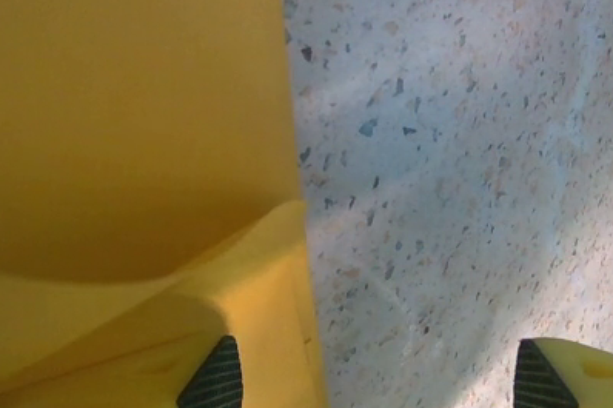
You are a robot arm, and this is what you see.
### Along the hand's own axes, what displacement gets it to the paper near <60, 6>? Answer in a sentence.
The three-part move needed to put the fingertips on the paper near <60, 6> is 34 millimetres to the left, 57 millimetres up and 4 millimetres back.

